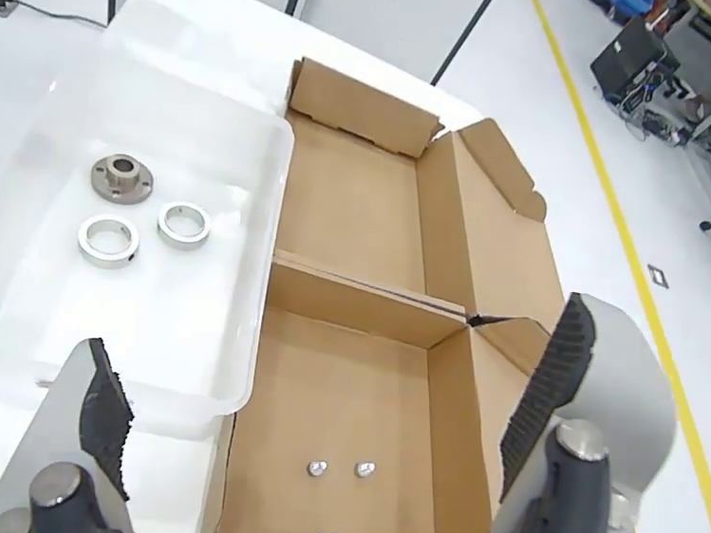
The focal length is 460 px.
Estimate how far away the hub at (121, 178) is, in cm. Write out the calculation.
True size ≈ 4.9 cm
Edge pixels: (121, 154), (121, 204)
Apparent size = 204 − 154 = 50 px
Distance from the camera = focal length × true size ÷ apparent size = 460 × 4.9 ÷ 50 = 45.1 cm
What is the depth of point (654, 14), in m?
4.088
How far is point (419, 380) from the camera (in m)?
0.481
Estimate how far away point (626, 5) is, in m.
4.420
